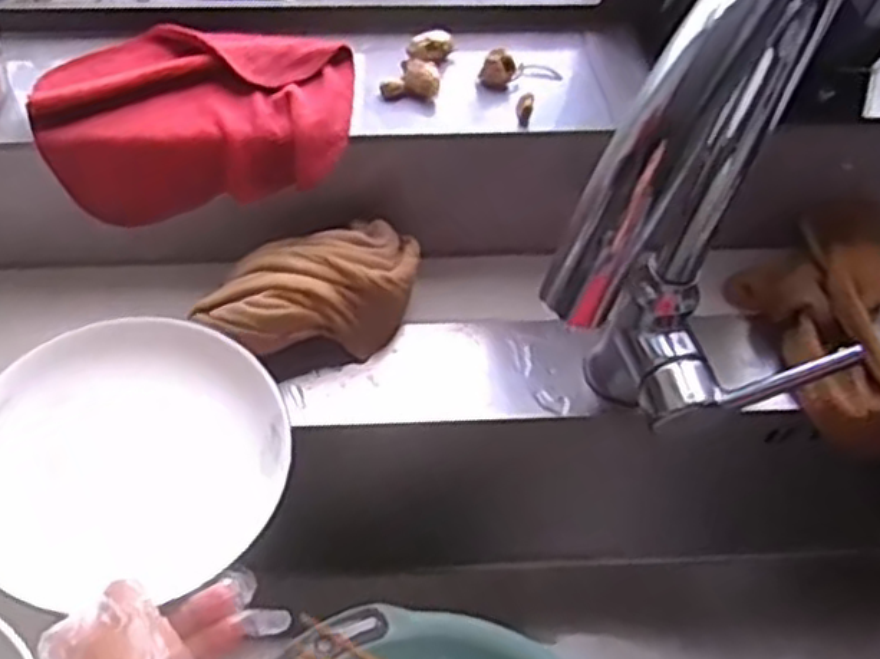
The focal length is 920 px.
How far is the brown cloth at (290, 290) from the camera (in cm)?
58.0
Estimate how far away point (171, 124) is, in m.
0.55
